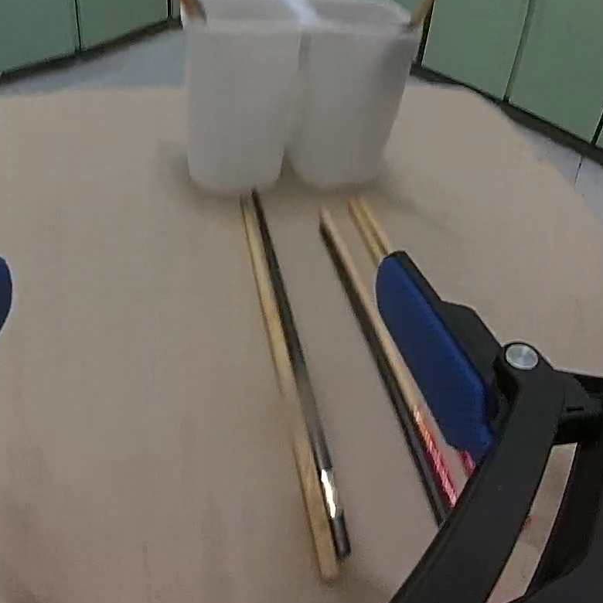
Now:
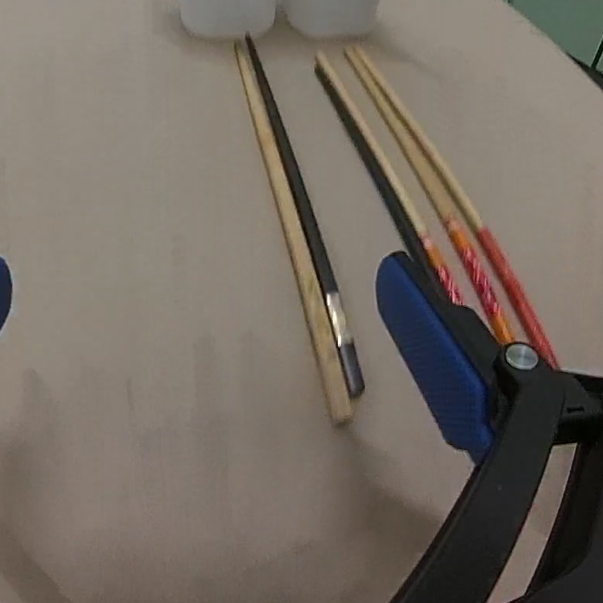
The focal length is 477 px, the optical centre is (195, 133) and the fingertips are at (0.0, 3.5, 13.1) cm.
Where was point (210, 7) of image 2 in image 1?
[218, 162]
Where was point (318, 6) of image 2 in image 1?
[324, 160]
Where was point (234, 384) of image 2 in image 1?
[237, 551]
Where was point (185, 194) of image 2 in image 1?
[193, 374]
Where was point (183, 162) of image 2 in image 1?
[192, 340]
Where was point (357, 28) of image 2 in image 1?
[362, 177]
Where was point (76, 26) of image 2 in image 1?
[85, 172]
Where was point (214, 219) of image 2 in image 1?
[221, 400]
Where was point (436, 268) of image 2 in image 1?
[423, 441]
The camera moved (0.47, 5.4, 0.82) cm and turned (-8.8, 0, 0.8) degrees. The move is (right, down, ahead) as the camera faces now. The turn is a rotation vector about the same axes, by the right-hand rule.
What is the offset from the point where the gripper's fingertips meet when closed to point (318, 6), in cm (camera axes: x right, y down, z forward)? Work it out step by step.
In image 1: (324, 160)
Lens distortion: too large to triangulate
Estimated depth ≈ 30.7 cm
Right of the camera ≈ 8.3 cm
Down from the camera ≈ -8.6 cm
From the fingertips = (right, down, depth) - fingertips = (8.3, -8.6, 30.7) - (0.0, 3.5, 13.1) = (8.3, -12.1, 17.6) cm
If I closed now, would that point be between the fingertips? no
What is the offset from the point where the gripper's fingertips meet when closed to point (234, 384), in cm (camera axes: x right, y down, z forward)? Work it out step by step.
In image 1: (237, 551)
Lens distortion: too large to triangulate
Estimated depth ≈ 14.4 cm
Right of the camera ≈ 1.3 cm
Down from the camera ≈ 8.4 cm
From the fingertips = (right, down, depth) - fingertips = (1.3, 8.4, 14.4) - (0.0, 3.5, 13.1) = (1.3, 4.9, 1.3) cm
If I closed now, would that point be between the fingertips? no
